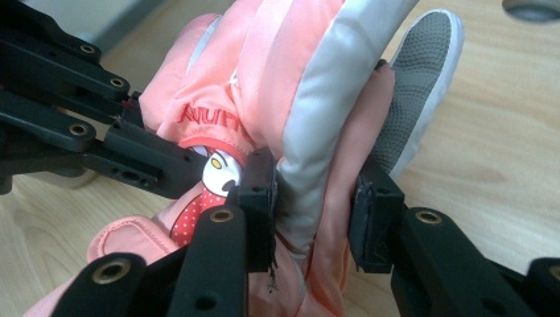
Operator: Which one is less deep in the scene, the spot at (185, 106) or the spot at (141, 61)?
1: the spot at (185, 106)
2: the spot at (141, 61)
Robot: 1
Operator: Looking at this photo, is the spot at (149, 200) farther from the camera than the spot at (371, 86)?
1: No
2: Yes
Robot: 2
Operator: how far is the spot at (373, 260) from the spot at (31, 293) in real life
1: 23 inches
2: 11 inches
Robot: 2
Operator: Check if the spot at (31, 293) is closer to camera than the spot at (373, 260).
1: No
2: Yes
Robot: 1
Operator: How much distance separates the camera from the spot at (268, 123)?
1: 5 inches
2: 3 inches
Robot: 2
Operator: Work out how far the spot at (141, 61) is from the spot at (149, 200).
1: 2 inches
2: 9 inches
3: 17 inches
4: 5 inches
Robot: 4
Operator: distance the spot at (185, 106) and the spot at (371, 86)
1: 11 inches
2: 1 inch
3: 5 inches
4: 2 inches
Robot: 4
